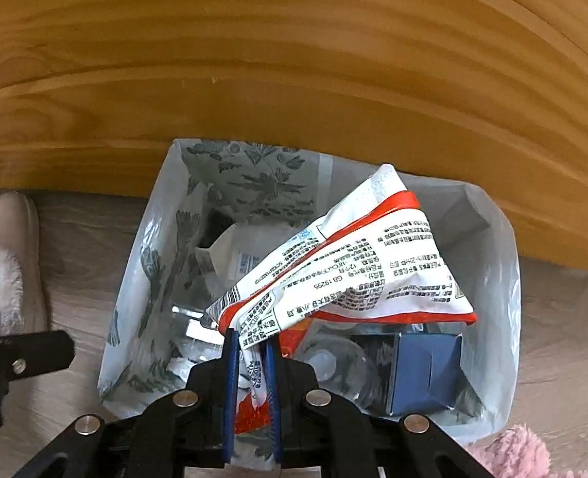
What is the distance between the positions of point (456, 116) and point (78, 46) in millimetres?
206

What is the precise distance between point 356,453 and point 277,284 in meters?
0.067

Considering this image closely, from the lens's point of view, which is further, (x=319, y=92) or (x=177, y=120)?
(x=177, y=120)

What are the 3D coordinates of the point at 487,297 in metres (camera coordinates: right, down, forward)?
(0.149, 0.042, 0.206)

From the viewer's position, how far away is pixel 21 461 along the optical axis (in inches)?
9.55

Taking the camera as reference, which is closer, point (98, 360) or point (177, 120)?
point (177, 120)

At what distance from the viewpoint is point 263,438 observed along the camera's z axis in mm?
177

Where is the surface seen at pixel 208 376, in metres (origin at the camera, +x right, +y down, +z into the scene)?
(-0.025, 0.041, 0.086)

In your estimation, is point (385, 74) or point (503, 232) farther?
point (503, 232)

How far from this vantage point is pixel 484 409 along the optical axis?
0.177 metres

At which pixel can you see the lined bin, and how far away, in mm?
(131, 307), 169 mm

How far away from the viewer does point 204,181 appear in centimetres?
23.3

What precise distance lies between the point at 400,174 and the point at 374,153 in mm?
27

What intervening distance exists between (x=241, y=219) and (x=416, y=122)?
0.174 m

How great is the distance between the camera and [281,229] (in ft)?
0.899

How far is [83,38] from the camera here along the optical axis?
11.0 cm

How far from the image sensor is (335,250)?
0.360 ft

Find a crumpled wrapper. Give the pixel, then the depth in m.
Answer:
[362, 266], 0.101 m

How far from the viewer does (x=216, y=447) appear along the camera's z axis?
0.200 feet
